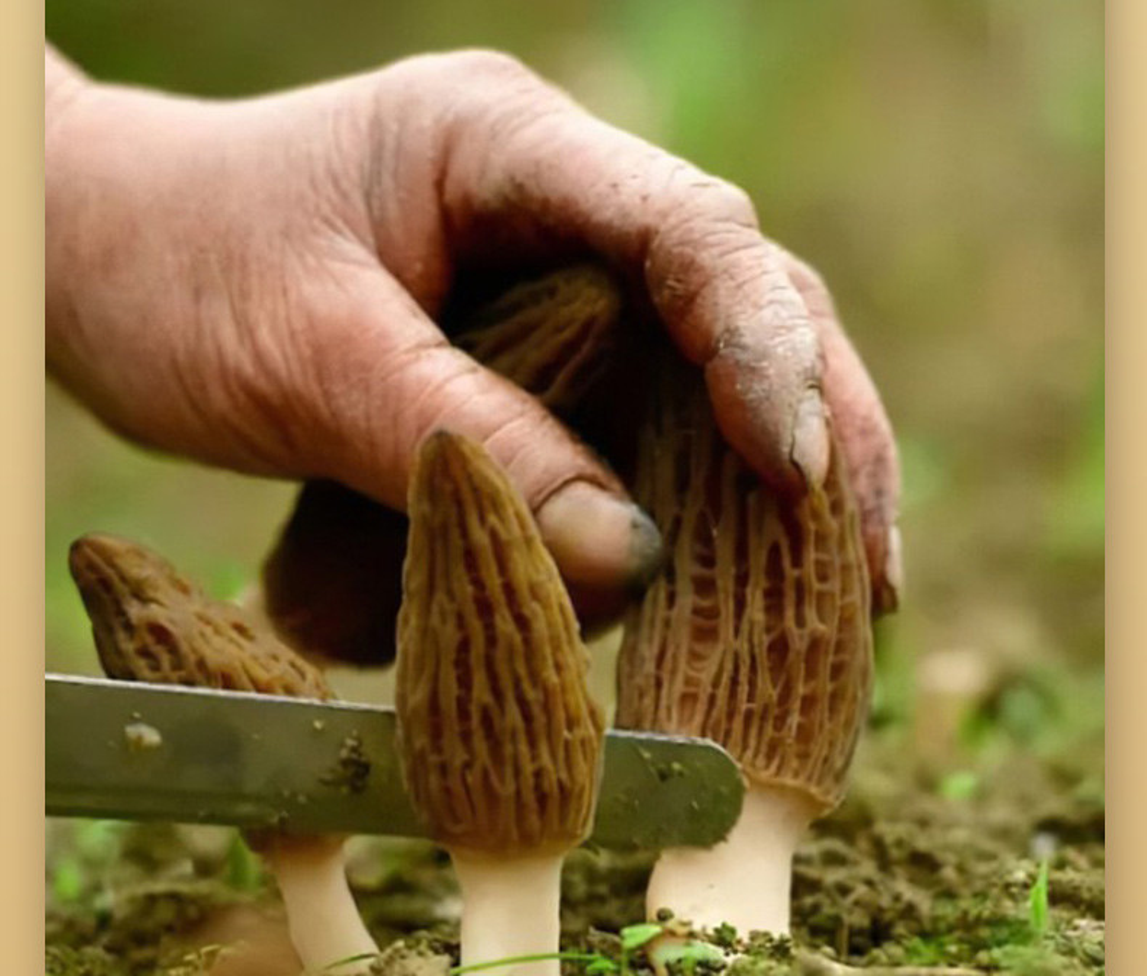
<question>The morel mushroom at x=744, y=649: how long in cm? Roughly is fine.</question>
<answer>10</answer>
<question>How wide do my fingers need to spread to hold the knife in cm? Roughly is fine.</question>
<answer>2</answer>
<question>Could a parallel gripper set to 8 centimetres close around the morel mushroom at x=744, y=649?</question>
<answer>yes</answer>
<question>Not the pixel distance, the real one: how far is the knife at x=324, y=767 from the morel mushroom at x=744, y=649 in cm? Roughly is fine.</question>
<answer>7</answer>
